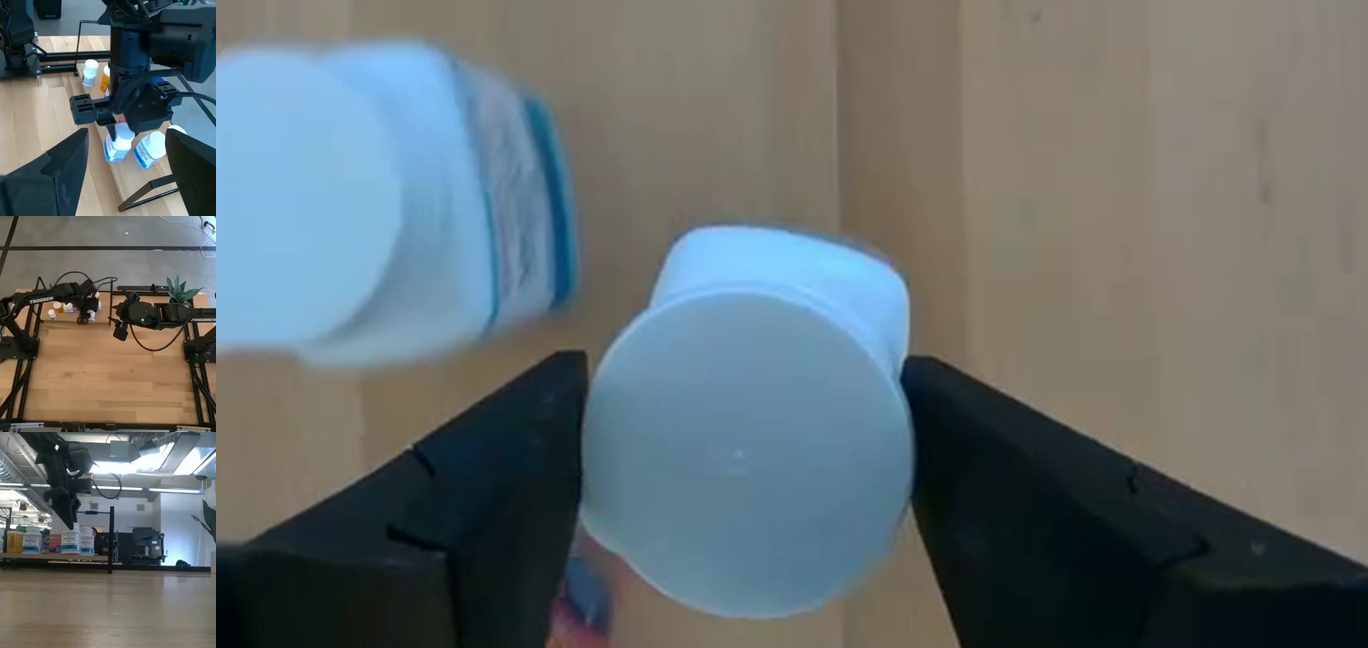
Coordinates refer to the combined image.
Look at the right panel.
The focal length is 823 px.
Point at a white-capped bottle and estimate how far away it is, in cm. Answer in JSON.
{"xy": [748, 442], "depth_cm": 9.6}
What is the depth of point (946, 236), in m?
0.218
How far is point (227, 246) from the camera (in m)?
0.109
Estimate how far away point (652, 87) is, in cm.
18.5
